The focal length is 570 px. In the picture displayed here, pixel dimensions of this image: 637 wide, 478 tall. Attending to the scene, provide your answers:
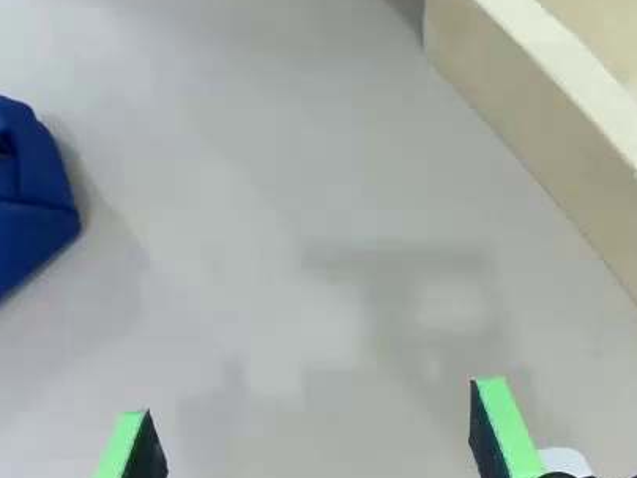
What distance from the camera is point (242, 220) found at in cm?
26.1

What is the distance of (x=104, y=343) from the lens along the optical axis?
0.863 ft

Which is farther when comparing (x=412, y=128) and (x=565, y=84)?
(x=412, y=128)

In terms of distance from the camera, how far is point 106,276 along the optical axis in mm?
267

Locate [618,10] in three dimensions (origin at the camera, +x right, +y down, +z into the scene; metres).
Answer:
(0.155, -0.117, 0.250)

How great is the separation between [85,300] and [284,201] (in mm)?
111

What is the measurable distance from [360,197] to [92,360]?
0.152 meters

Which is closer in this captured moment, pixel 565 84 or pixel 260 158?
pixel 565 84

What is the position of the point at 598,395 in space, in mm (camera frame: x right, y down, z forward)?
(127, 70, 231)

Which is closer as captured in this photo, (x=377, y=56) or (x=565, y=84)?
(x=565, y=84)

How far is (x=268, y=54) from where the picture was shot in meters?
0.269

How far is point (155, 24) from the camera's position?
0.918ft

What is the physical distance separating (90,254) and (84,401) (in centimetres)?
7.4

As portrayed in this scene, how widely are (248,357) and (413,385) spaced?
0.075 metres

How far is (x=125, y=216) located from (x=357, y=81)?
0.425ft

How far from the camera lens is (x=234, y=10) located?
27.5 centimetres

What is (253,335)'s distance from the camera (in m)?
0.254

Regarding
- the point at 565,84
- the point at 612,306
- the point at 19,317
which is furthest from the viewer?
the point at 19,317

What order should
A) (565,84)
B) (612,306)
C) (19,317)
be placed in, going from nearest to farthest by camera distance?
(565,84) → (612,306) → (19,317)

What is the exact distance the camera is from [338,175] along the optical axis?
0.847ft

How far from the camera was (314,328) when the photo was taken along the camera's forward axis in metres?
0.251

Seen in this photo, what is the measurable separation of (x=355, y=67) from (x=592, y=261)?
142mm

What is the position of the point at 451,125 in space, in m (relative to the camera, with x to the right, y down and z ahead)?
(0.061, -0.052, 0.254)
